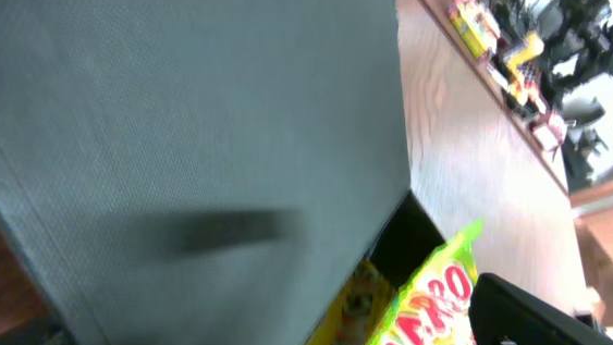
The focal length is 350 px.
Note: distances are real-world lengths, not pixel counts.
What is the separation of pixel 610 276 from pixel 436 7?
2.359 meters

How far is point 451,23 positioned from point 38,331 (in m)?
0.928

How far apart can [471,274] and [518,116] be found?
79.6 cm

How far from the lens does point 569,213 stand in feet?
2.611

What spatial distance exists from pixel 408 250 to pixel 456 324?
73mm

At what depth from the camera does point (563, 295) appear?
0.571m

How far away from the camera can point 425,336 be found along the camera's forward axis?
0.171m

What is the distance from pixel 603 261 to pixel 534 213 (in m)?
2.229

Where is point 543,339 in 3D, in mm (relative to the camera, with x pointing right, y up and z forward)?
(45, -31, 67)

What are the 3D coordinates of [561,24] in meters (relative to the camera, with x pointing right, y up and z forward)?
(1.079, 0.628, 1.474)

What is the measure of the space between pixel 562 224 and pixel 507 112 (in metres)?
0.267

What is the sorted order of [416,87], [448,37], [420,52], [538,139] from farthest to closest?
[538,139] > [448,37] > [420,52] > [416,87]

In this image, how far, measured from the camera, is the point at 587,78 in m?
1.203

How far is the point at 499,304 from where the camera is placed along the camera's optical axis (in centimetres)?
8.1

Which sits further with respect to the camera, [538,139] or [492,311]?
[538,139]

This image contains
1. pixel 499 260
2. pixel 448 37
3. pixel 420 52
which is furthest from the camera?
pixel 448 37

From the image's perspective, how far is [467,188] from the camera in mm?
500

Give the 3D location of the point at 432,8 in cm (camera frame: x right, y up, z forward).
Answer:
(27.8, 36.2, 76.9)

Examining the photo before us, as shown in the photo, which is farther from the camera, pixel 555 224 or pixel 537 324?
pixel 555 224

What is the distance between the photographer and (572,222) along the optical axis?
2.534 feet

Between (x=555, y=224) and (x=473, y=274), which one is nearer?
(x=473, y=274)

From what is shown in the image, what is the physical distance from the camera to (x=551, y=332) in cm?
6.5

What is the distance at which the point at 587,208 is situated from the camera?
2.314 m
